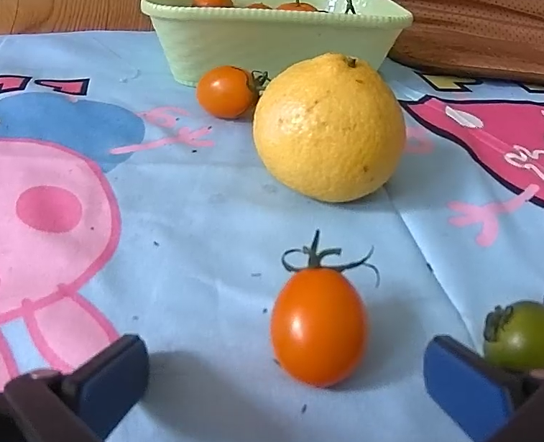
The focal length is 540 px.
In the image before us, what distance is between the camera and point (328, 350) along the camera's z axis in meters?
0.143

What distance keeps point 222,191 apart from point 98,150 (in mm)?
70

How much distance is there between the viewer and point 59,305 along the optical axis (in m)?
0.169

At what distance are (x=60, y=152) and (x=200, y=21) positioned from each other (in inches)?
4.22

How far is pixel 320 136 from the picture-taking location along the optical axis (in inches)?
7.93

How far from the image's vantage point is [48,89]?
304 mm

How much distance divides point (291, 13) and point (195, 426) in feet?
0.739

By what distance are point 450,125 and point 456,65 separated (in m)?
0.104

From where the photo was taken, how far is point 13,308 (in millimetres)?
165

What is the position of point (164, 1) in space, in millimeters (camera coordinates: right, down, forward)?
(-84, -169, 384)

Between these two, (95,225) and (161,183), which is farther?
(161,183)

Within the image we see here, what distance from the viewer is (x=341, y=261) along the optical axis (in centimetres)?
19.9

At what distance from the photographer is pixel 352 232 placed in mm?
213

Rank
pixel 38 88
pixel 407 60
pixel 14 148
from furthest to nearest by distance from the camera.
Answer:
pixel 407 60 > pixel 38 88 > pixel 14 148

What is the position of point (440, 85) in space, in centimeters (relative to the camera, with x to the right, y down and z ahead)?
(11.9, -9.6, 36.0)

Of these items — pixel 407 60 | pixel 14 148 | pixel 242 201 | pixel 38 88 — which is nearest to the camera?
pixel 242 201

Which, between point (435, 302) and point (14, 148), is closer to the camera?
point (435, 302)

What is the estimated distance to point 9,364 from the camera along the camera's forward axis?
14.7cm

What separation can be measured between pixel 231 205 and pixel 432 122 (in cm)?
14.7

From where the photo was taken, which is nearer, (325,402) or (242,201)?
(325,402)

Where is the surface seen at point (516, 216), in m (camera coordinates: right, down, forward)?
(0.113, -0.002, 0.231)

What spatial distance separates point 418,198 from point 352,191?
0.132ft

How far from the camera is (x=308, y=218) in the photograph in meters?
0.219
